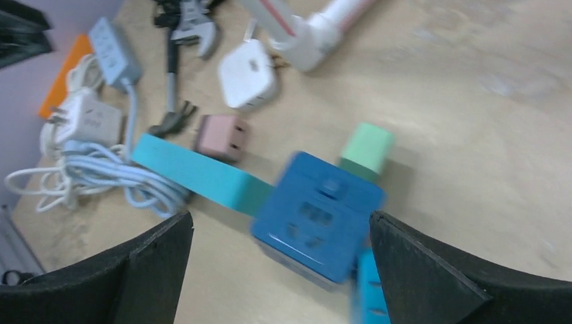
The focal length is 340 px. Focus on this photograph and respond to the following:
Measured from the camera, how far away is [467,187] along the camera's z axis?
216 mm

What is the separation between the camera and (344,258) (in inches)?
6.82

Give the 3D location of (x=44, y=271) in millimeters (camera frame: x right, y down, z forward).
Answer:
(-329, 149, 448)

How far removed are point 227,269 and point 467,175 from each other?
0.205m

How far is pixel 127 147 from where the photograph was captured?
38.8 cm

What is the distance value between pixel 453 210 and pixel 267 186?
0.140 meters

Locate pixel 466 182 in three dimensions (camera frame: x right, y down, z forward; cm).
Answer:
(11.8, 1.4, 21.7)

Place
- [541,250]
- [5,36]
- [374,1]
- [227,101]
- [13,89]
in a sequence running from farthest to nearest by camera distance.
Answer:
1. [13,89]
2. [227,101]
3. [374,1]
4. [541,250]
5. [5,36]

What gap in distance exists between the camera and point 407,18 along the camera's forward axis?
0.279 metres

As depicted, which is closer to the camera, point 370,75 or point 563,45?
point 563,45

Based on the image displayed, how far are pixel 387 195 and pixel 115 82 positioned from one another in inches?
15.87

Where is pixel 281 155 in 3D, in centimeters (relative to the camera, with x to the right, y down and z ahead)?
(-0.5, -0.6, 30.2)

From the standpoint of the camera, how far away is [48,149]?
445 mm

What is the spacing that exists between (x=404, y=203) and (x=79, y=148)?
1.246 feet

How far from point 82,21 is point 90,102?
10.28 inches

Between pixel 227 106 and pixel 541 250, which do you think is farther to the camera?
pixel 227 106

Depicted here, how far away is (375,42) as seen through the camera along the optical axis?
288 millimetres

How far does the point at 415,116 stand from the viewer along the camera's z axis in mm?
249

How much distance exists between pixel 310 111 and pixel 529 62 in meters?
0.162

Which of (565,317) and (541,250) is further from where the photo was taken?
(541,250)

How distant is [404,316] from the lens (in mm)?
107

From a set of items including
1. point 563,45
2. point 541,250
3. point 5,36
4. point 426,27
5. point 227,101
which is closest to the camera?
point 5,36

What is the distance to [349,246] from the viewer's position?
175 millimetres
